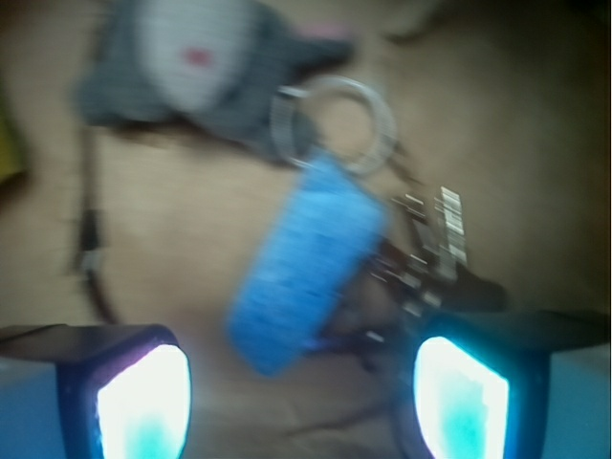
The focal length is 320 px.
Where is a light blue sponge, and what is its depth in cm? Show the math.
Position in the image: (330, 227)
Edge pixels: (253, 366), (355, 183)
Size in pixels = sqrt((355 - 253)**2 + (366 - 183)**2) = 210 px
True size ~ 6.6 cm
Distance = focal length * true size / size in pixels = 320 * 6.6 / 210 = 10.1 cm
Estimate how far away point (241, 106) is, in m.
0.09
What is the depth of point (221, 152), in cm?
11.2
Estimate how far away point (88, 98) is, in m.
0.09
